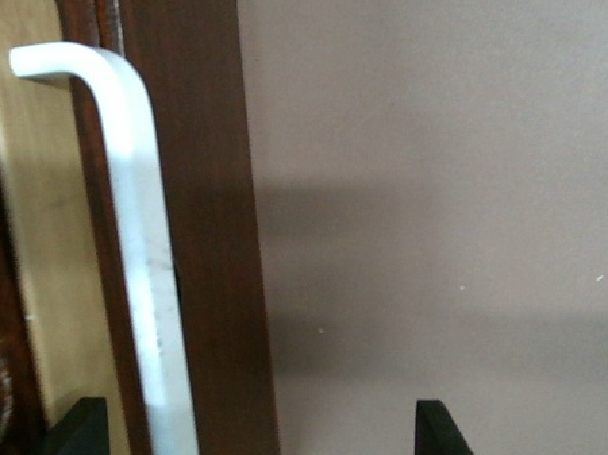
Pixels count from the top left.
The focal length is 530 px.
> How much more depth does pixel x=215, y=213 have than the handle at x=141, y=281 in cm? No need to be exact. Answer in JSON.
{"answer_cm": 10}
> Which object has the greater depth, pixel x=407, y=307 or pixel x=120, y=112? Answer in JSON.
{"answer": "pixel x=407, y=307"}
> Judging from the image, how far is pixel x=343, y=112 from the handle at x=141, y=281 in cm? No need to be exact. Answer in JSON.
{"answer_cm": 16}
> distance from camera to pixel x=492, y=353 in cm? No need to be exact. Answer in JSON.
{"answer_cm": 27}
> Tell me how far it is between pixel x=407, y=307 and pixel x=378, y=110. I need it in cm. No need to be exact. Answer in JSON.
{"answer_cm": 10}
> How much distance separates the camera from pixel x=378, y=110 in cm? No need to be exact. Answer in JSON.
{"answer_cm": 26}
